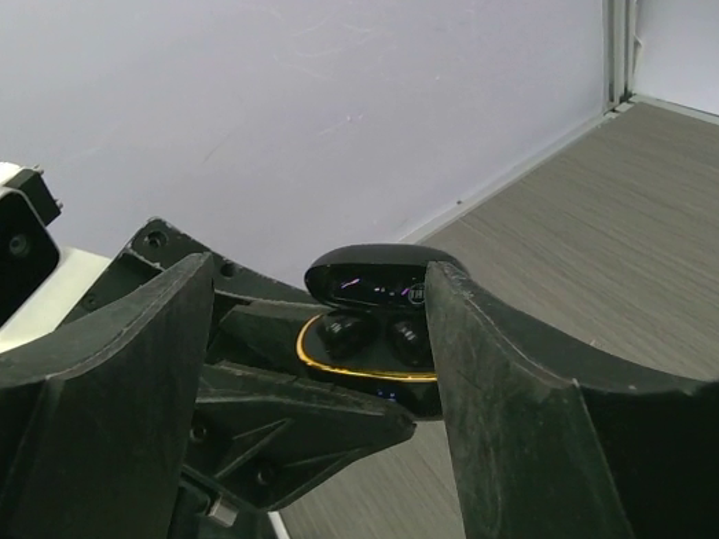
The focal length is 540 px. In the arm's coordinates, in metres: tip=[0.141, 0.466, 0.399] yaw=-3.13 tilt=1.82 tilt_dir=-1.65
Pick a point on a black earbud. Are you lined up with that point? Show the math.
Black earbud: at (347, 332)
Spot straight below the gripper: (341, 329)
Gap right in the image ≈ 0.001 m
Gap up in the image ≈ -0.001 m
Image right, in the arm's axes = (cos(yaw), sin(yaw)) = (cos(-3.13), sin(-3.13)) = (-1.000, -0.012)
Image up, in the arm's axes = (-sin(yaw), cos(yaw)) = (0.012, -1.000)
Move = gap right * image right + gap up * image up = 0.001 * (-1.000, -0.012) + (-0.001) * (0.012, -1.000) = (-0.001, 0.001) m
New position = tip + move = (0.141, 0.466) + (-0.001, 0.001) = (0.140, 0.467) m
Distance to move = sqrt((-0.001)^2 + 0.001^2) = 0.001 m
Lined up (within 0.02 m)? 0.001 < 0.02, so yes
